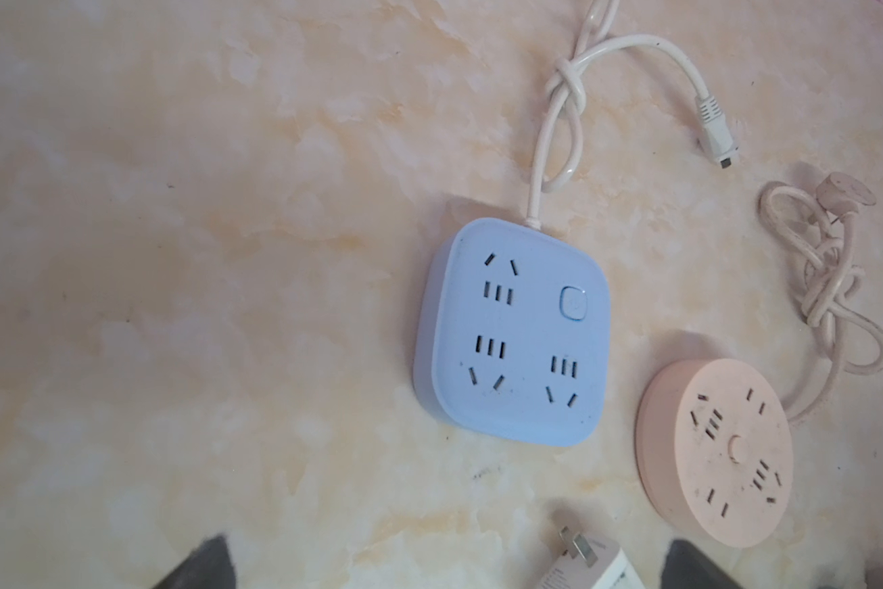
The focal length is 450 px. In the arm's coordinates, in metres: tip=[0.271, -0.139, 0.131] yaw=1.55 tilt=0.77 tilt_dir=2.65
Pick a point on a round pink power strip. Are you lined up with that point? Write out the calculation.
Round pink power strip: pixel (714, 444)
Where the gripper would land if it went straight down: (335, 478)
Offset right in the image: about 0.207 m
Offset up in the image: about 0.009 m
Image right, in the arm's axes = (cos(yaw), sin(yaw)) = (cos(1.55), sin(1.55)) = (0.021, 1.000)
Image up, in the arm's axes = (-sin(yaw), cos(yaw)) = (-1.000, 0.021)
Move = offset right * image right + offset up * image up = 0.207 * (0.021, 1.000) + 0.009 * (-1.000, 0.021) = (-0.005, 0.207) m
Goal = tip + move = (0.271, -0.139) + (-0.005, 0.207) = (0.266, 0.068) m
Length of the move = sqrt((-0.005)^2 + 0.207^2) = 0.207 m
Lined up (within 0.02 m)? 0.207 >= 0.02, so no
